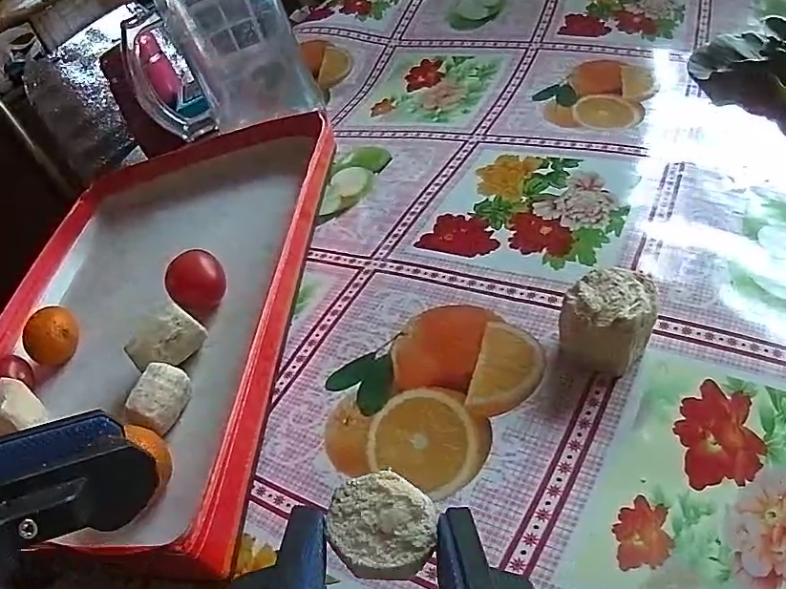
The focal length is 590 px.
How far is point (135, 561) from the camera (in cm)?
18.3
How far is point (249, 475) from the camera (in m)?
0.21
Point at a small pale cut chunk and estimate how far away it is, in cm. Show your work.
Location: (379, 515)
Opposite edges: (382, 471), (382, 578)
Apparent span = 578 - 471 = 107 px
Real span ≈ 2.3 cm
Depth = focal length · real span / apparent span = 590 · 2.3 / 107 = 12.7 cm
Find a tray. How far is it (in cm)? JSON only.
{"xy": [242, 196], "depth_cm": 36.7}
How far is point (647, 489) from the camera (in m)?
0.17
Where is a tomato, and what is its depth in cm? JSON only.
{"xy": [194, 278], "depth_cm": 28.2}
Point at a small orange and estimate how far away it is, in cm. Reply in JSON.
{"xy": [51, 338], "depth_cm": 29.7}
